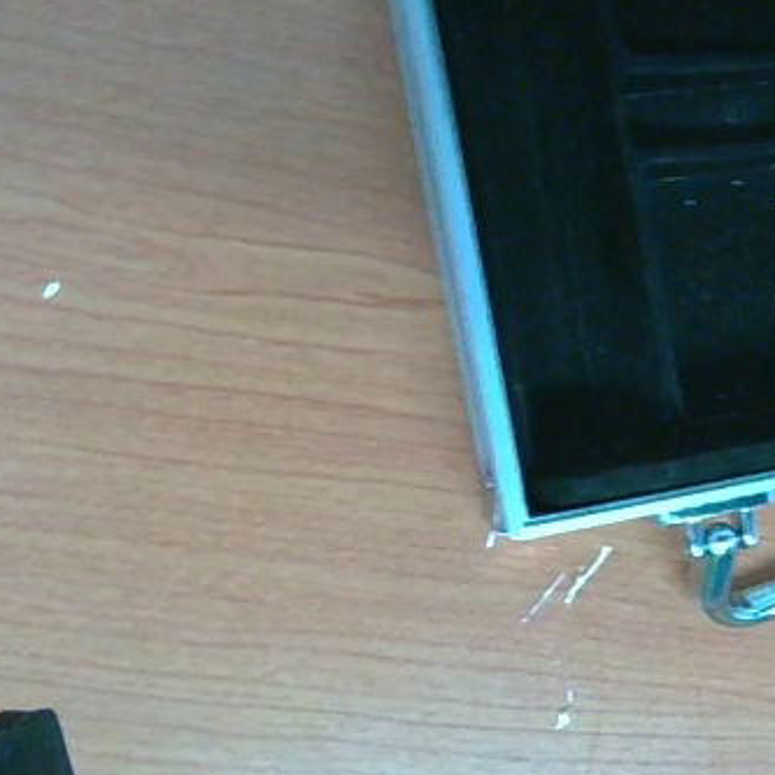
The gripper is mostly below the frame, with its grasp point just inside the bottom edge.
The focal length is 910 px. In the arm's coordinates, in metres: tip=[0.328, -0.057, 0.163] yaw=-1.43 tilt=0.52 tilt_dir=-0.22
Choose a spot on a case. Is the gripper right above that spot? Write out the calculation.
Case: pixel (699, 115)
Going straight down, the gripper lands at: (372, 599)
Gap right in the picture ≈ 0.089 m
Gap up in the picture ≈ 0.134 m
Picture right, in the arm's axes = (cos(yaw), sin(yaw)) = (cos(-1.43), sin(-1.43)) = (0.140, -0.990)
Picture up, in the arm's axes = (-sin(yaw), cos(yaw)) = (0.990, 0.140)
Move = gap right * picture right + gap up * picture up = 0.089 * (0.140, -0.990) + 0.134 * (0.990, 0.140) = (0.145, -0.069) m
New position = tip + move = (0.328, -0.057) + (0.145, -0.069) = (0.473, -0.126) m
Length of the move = sqrt(0.145^2 + (-0.069)^2) = 0.161 m
Lined up (within 0.02 m)? 0.161 >= 0.02, so no
